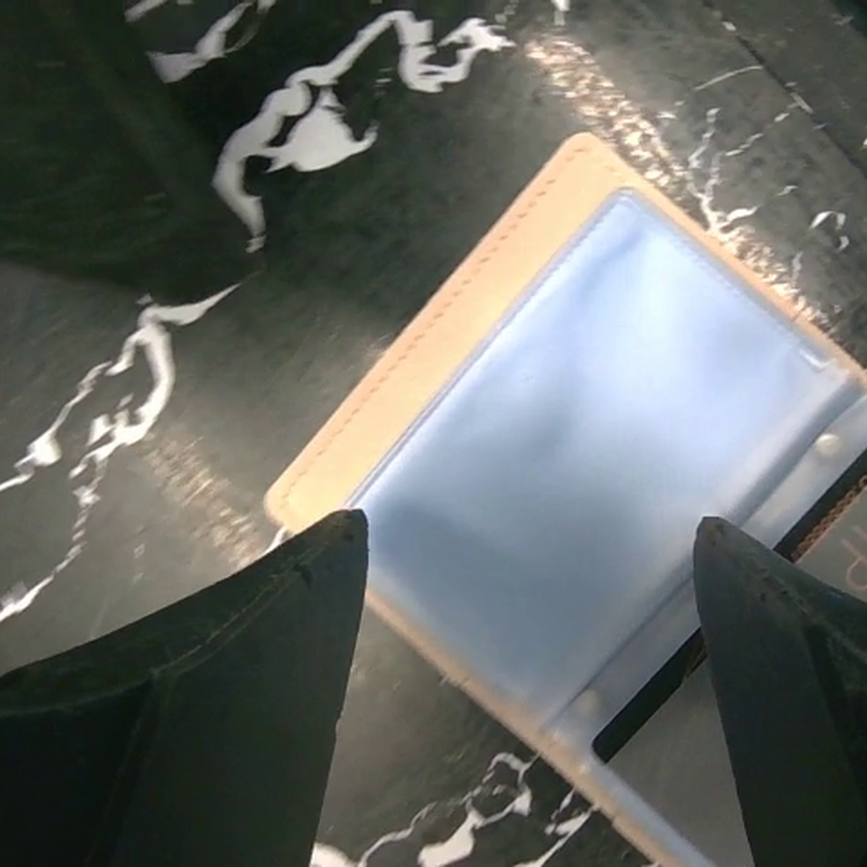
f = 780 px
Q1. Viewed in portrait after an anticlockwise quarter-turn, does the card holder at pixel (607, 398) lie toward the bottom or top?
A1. Top.

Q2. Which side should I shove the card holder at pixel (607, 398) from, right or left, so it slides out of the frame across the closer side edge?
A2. Left.

